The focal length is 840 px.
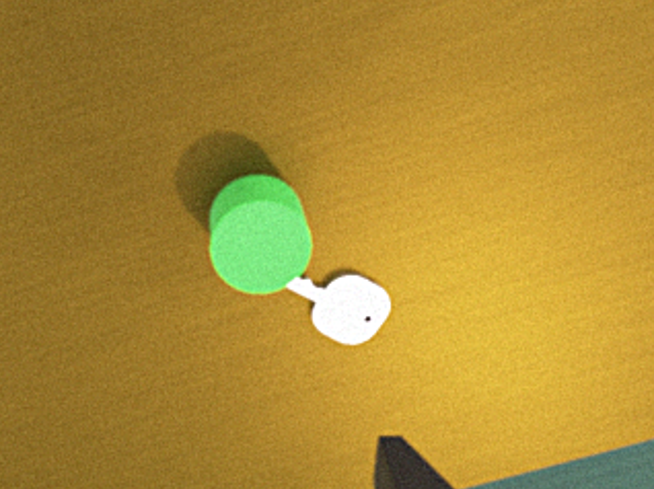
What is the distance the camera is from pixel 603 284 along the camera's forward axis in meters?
0.333

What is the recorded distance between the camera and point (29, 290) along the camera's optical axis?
0.300 m

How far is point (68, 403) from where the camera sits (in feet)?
1.057

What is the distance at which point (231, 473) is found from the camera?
34.7 centimetres

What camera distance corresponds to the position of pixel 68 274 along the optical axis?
30.0 centimetres

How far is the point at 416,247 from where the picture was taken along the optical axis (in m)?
0.315

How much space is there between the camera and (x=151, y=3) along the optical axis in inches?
10.53

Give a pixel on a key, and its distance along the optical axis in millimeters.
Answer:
(346, 305), 317 millimeters

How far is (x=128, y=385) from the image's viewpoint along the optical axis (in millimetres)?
322

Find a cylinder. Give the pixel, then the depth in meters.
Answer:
[258, 235], 0.277 meters

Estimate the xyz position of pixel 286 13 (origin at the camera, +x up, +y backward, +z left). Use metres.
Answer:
(0.073, -0.275, 0.014)

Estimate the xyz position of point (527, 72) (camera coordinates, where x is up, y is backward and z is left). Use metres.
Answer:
(0.055, -0.295, -0.065)
